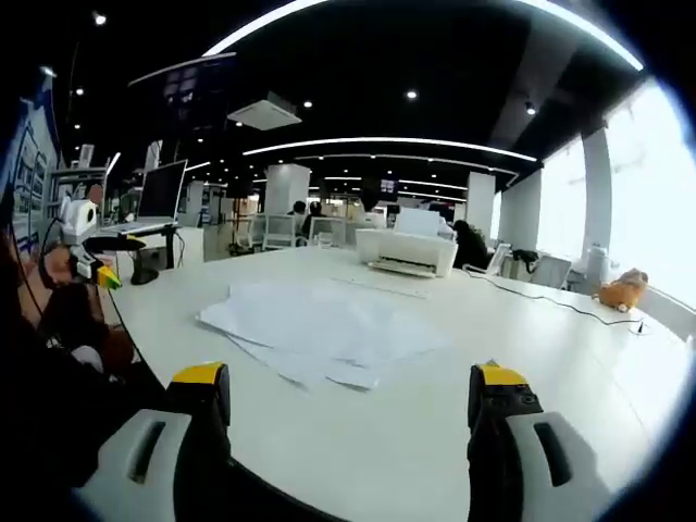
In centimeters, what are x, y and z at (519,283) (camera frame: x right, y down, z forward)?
(84.0, 9.5, 89.9)

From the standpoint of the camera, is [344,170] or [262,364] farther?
[344,170]

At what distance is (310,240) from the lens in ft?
9.836

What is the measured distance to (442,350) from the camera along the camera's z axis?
337 millimetres

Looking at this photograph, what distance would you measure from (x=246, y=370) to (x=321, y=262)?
693 millimetres

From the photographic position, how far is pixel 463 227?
8.054 feet

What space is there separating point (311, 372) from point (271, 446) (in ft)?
0.405

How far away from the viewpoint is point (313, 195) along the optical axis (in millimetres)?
5678

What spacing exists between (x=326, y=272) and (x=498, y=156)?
196.97 inches

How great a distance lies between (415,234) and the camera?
1092 mm

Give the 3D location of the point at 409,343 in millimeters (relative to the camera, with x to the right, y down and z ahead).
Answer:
(102, 132, 358)

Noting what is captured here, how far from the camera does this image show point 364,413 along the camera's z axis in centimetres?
20.3

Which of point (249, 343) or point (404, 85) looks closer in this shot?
point (249, 343)

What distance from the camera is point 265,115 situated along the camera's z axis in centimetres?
277.0

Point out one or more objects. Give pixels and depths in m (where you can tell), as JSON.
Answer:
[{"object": "white printer", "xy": [408, 252], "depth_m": 0.917}, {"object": "white counter", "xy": [435, 434], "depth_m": 0.170}, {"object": "cable", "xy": [559, 303]}]

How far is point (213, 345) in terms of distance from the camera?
0.916 feet

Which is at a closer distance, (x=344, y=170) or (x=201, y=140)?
(x=201, y=140)

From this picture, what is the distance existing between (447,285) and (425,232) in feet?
1.367
